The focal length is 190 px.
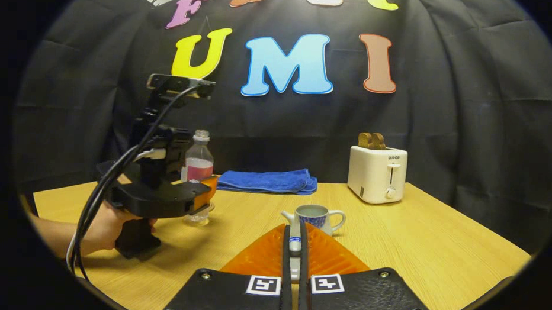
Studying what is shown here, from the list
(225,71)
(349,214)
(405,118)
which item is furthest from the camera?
(225,71)

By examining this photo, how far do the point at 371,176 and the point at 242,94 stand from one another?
0.56m

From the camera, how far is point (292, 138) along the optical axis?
69.2 cm

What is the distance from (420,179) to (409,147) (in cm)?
16.3

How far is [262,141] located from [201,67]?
0.46 m

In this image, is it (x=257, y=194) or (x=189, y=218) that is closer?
(x=189, y=218)

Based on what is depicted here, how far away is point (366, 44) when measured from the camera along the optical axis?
1.943 feet

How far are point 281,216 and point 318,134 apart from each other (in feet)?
1.24

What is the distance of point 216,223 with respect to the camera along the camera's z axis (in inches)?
14.94

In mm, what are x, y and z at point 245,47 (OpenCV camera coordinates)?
(-139, -504, 668)

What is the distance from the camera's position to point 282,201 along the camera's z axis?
52.6 centimetres

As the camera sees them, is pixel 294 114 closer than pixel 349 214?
No

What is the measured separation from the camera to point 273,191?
23.02 inches

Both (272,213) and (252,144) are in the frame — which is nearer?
(272,213)

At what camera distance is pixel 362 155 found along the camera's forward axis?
49.6 centimetres

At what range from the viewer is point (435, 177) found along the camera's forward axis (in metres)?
0.57

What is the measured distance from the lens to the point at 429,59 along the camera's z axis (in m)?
0.52

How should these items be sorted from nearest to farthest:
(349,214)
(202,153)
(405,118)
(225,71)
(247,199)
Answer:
(202,153), (349,214), (247,199), (405,118), (225,71)

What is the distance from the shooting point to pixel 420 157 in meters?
0.61

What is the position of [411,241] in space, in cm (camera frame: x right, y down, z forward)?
(24.7, 19.3, 25.4)

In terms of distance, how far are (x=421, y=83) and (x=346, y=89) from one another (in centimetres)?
35.7

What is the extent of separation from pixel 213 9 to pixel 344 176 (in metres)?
1.13

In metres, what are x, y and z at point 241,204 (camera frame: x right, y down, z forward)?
(-0.096, 0.154, 0.498)
